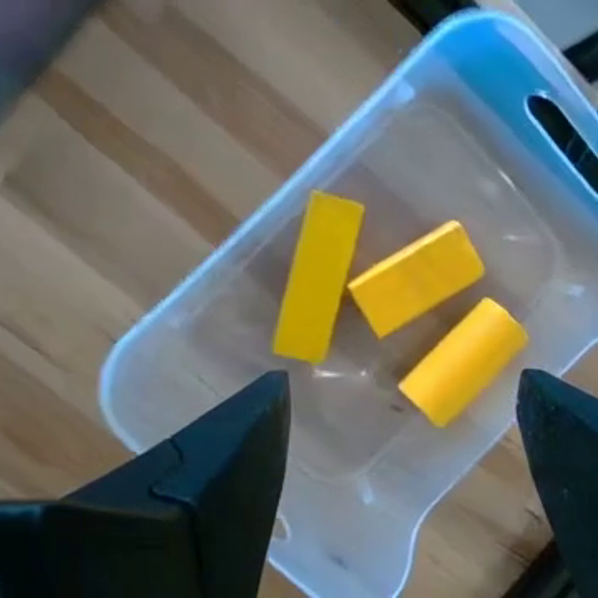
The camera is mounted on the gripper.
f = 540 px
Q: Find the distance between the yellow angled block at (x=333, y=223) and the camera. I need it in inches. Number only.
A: 9.6
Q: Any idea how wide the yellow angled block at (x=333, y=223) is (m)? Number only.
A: 0.025
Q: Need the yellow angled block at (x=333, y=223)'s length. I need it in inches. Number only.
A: 2.9
